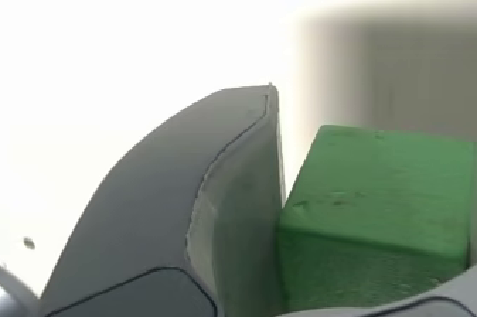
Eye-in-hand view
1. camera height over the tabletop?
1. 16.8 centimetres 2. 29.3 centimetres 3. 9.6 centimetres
1
